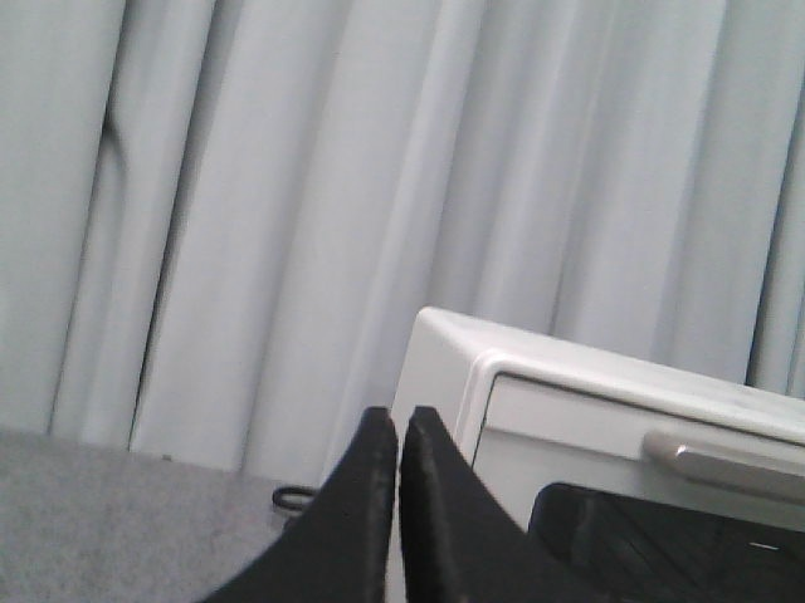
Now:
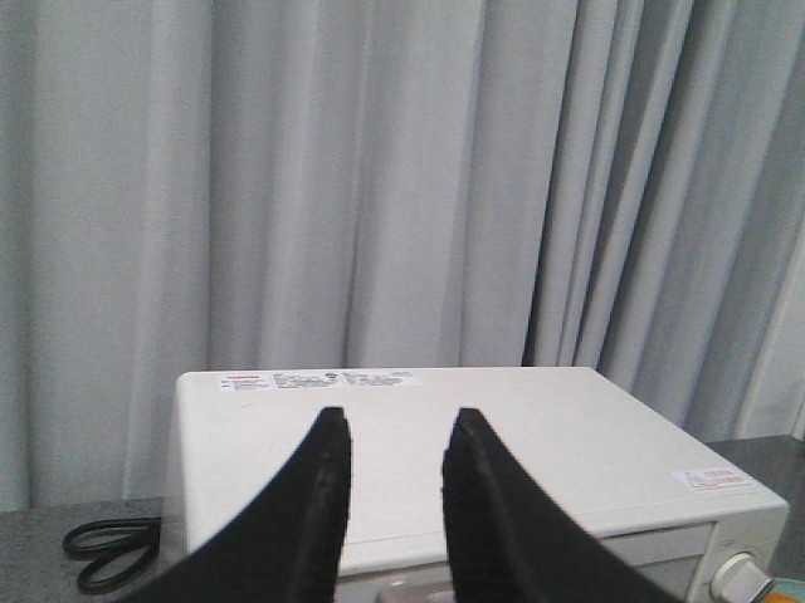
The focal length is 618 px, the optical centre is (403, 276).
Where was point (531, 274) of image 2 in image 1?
[749, 338]
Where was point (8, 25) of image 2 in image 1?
[315, 57]
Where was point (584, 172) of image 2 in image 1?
out of view
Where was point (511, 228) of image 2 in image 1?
[727, 284]
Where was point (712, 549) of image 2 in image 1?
out of view
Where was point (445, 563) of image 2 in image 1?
[717, 425]
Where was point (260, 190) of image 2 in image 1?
[483, 211]
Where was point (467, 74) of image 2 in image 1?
[689, 120]
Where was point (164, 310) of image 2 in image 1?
[390, 299]
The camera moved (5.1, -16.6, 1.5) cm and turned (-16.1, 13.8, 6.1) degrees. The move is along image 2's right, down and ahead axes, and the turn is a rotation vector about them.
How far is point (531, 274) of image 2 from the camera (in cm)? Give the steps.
Same point in image 1: (749, 338)
Lens distortion: small
With the camera's turn undone = (749, 338) rotated by (16.1, -13.8, -6.1) degrees = (573, 138)
Shift in y = 138 - 274 = -136 px
Pixels from centre = 138 - 276 = -138 px
Depth = (focal length * move down - pixels from centre * move ahead) / shift = (618 * (-16.6) - (-138) * 1.5) / (-136) = (-10258.8 - (-207)) / (-136) = -10051.8 / (-136) = 73.9 cm
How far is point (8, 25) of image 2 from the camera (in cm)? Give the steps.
Same point in image 1: (315, 57)
Lens distortion: small
With the camera's turn undone = (315, 57) rotated by (16.1, -13.8, -6.1) degrees = (84, -173)
Shift in y = -173 - 25 = -198 px
Pixels from centre = -173 - 276 = -449 px
Depth = (focal length * move down - pixels from centre * move ahead) / shift = (618 * (-16.6) - (-449) * 1.5) / (-198) = (-10258.8 - (-673.5)) / (-198) = -9585.3 / (-198) = 48.4 cm
